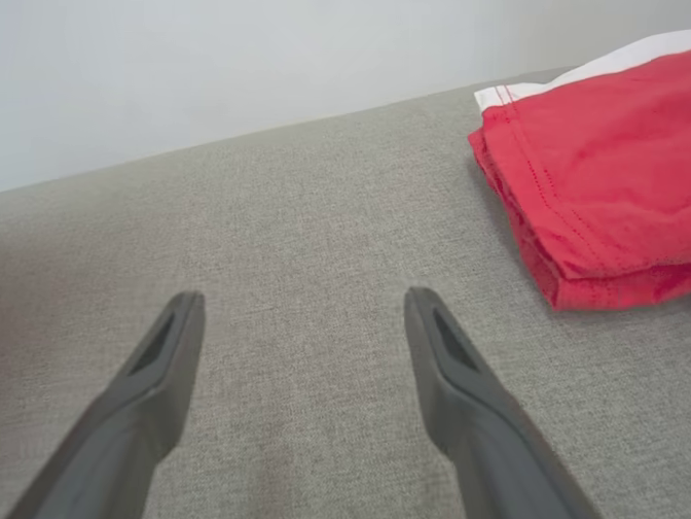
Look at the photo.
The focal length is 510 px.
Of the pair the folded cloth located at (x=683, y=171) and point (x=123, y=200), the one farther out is point (x=123, y=200).
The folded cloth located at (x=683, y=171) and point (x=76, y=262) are 12 inches apart.
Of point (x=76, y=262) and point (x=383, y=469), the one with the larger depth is point (x=76, y=262).
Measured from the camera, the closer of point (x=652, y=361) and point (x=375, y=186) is point (x=652, y=361).
